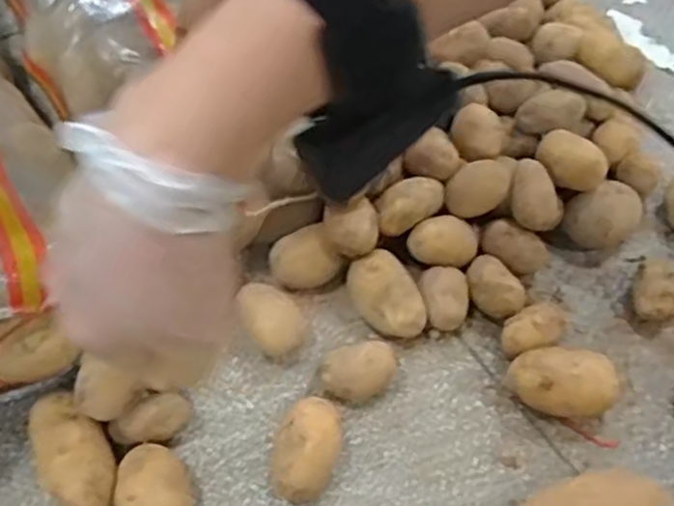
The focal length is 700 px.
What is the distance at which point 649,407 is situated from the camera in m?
0.779

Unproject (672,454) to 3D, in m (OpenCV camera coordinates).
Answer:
(0.359, 0.216, 0.753)

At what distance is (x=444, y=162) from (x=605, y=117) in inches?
10.67

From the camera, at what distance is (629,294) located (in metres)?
0.864

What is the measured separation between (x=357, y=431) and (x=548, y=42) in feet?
2.126

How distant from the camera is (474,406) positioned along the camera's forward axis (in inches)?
30.64

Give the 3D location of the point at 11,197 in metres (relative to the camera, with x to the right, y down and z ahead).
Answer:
(-0.325, -0.055, 0.700)

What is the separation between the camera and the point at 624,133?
960 mm

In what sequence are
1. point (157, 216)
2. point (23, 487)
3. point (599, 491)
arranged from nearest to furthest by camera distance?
point (157, 216) < point (599, 491) < point (23, 487)

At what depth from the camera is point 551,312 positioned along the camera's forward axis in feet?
2.618

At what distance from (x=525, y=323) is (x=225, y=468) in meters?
0.364

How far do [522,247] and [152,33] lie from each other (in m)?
0.512

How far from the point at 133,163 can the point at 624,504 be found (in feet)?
1.926

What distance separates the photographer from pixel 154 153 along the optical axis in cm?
22.6

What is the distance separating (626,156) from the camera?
37.85 inches

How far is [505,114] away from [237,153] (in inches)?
30.99

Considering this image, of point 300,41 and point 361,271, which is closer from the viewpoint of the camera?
point 300,41

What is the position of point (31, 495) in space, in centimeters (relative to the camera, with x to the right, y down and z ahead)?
(-30.9, 24.6, 71.0)

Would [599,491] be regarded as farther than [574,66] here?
No

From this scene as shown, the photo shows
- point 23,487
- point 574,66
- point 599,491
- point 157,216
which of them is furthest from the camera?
point 574,66

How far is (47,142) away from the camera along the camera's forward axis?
2.566 ft

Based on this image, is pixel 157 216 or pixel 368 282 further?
pixel 368 282

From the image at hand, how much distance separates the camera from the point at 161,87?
230 mm
